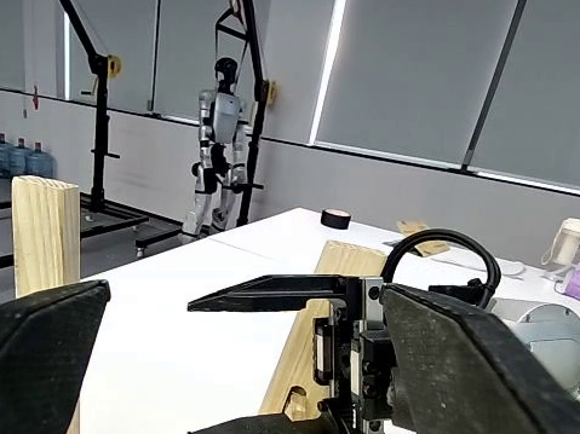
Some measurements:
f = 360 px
What's the length of the vector from the point at x=27, y=212 to the point at x=388, y=314? Give it in cm.
=> About 18.9 cm
What's the length of the vector from the point at x=21, y=353 to the point at x=302, y=227? Give it in cm.
=> About 98.6 cm
What's the length of the vector from the point at x=564, y=246 to the point at x=225, y=427? Give it in cm.
=> About 116.9 cm
What distance separates the point at x=302, y=227 from the camera? Give it in cm.
=> About 104.0 cm
